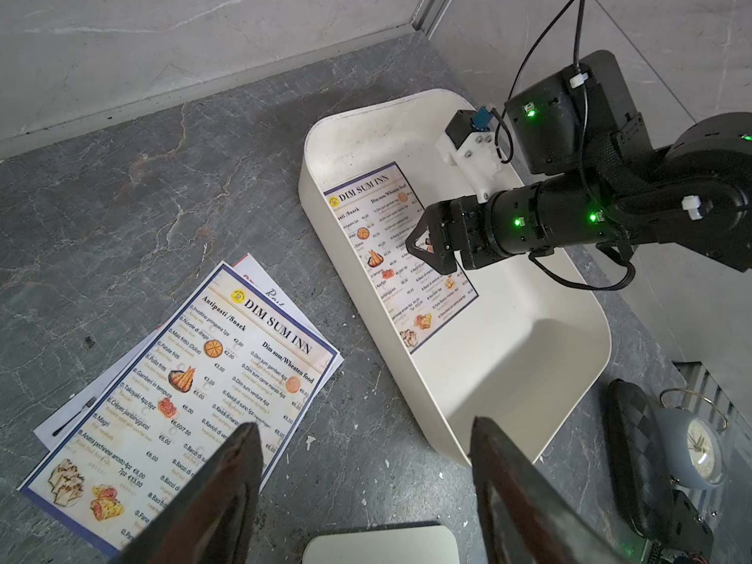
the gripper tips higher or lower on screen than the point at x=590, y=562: higher
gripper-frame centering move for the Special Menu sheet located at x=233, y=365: 12.0 centimeters left / 13.2 centimeters down
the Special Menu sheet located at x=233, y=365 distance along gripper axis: 16.4 centimeters
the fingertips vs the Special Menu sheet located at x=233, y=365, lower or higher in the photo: lower
